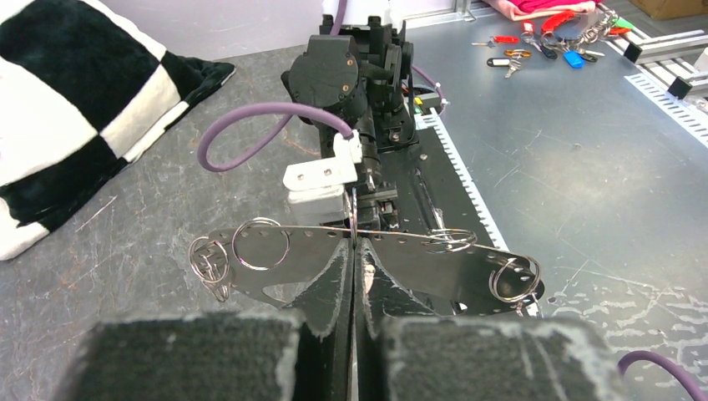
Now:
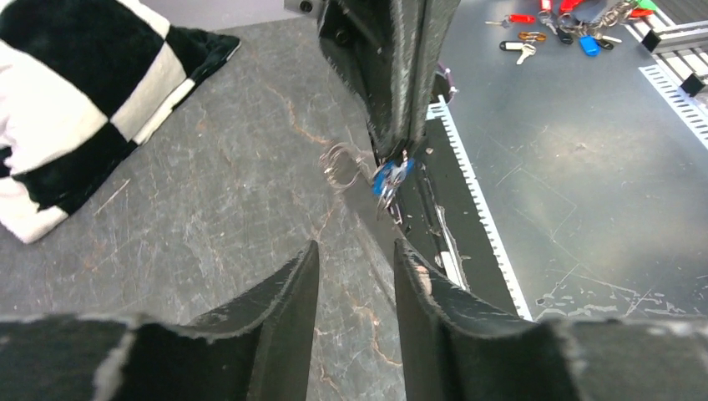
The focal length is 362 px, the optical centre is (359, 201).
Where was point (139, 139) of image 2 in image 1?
[129, 157]
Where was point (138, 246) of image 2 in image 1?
[120, 261]
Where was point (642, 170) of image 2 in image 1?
[642, 167]
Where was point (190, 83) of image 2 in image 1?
[184, 105]
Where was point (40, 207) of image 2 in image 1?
[20, 223]
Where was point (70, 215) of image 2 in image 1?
[51, 232]
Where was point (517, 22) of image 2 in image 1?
[502, 42]
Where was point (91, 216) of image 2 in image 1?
[73, 233]
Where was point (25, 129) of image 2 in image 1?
[12, 139]
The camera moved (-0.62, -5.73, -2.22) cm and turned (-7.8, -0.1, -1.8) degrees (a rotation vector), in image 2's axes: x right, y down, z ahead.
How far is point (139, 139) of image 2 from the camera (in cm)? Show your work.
Match in image 1: (129, 157)
Lens distortion: small
Without the rotation = (129, 157) rotated by (7.8, 0.1, 1.8) degrees = (126, 98)
Shift in y = 98 - 139 = -41 px
Pixels from centre = 98 - 201 = -103 px
Depth = (focal length * move down - pixels from centre * move ahead) / shift = (362 * (-5.73) - (-103) * (-2.22)) / (-41) = (-2074.26 - 228.66) / (-41) = -2302.92 / (-41) = 56.2 cm
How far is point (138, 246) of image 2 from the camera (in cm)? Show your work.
Match in image 1: (120, 261)
Lens distortion: small
Without the rotation = (120, 261) rotated by (7.8, 0.1, 1.8) degrees = (123, 204)
Shift in y = 204 - 246 = -42 px
Pixels from centre = 204 - 201 = 3 px
Depth = (focal length * move down - pixels from centre * move ahead) / shift = (362 * (-5.73) - 3 * (-2.22)) / (-42) = (-2074.26 - (-6.66)) / (-42) = -2067.6 / (-42) = 49.2 cm
